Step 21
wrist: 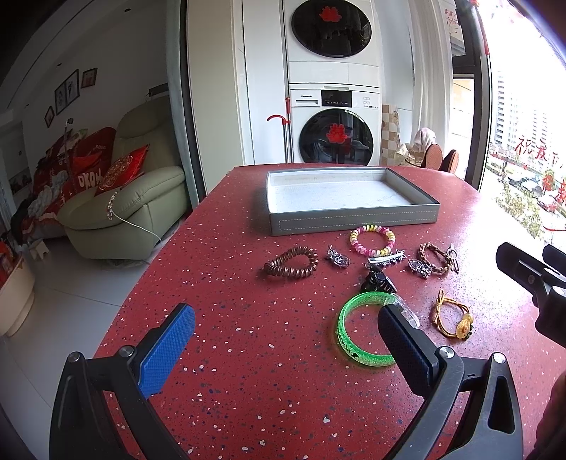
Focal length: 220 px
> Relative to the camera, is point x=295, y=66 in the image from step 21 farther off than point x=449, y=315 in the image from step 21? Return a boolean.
true
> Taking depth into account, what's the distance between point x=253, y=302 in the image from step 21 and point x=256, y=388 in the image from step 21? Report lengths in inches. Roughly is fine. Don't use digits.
four inches
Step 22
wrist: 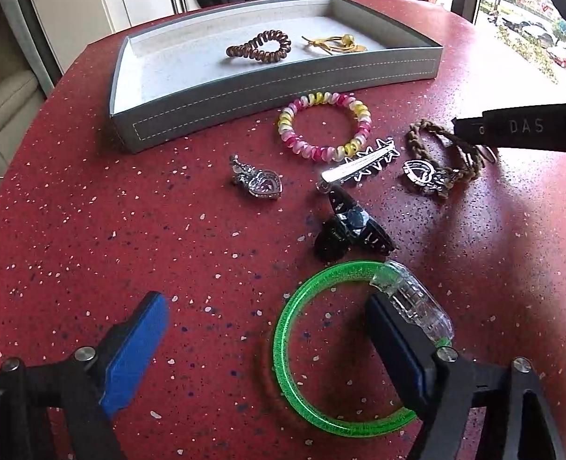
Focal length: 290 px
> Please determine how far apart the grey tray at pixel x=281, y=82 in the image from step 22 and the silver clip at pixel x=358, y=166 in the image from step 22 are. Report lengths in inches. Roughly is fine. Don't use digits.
three inches
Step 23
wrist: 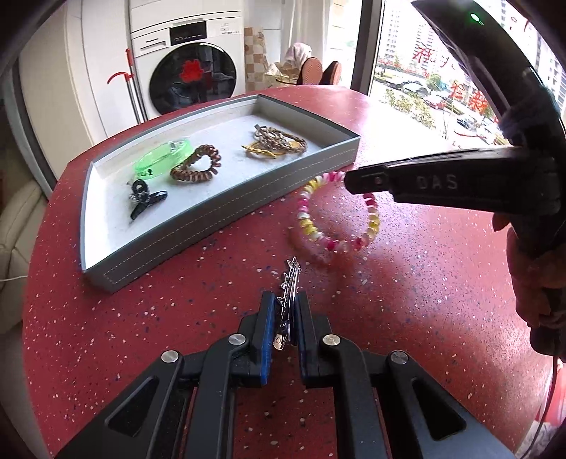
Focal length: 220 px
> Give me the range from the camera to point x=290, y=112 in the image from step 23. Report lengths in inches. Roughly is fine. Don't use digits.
eleven inches
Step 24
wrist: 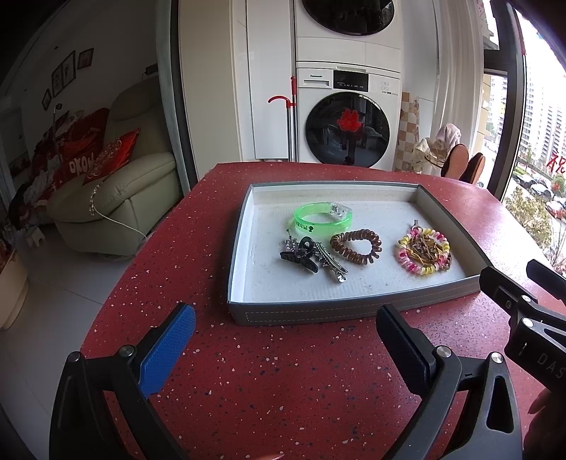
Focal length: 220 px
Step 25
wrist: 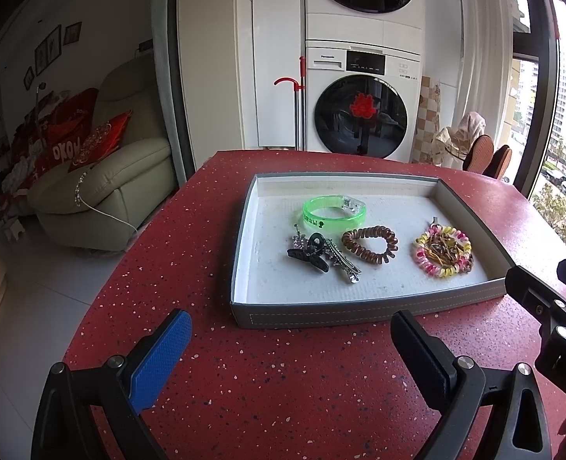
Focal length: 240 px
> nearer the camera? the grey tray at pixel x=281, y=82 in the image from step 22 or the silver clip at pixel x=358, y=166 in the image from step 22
the silver clip
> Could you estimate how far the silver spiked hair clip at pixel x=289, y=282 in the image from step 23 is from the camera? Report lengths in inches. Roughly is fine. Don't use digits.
five inches
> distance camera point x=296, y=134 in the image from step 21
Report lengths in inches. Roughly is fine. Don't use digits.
fifty-one inches
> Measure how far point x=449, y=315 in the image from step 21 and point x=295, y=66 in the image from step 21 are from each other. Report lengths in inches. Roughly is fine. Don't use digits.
fifty-seven inches
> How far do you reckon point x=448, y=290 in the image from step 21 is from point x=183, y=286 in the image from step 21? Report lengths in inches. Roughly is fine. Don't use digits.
thirteen inches
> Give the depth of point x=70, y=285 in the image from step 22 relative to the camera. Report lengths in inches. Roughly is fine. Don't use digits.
five inches
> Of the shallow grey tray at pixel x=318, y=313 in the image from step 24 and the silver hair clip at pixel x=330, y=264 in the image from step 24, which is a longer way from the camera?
the silver hair clip
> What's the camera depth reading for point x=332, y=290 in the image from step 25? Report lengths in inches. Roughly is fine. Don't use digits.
eight inches
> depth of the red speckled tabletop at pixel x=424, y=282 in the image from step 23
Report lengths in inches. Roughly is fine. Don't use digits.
six inches
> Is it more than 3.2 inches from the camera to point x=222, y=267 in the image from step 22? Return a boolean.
true
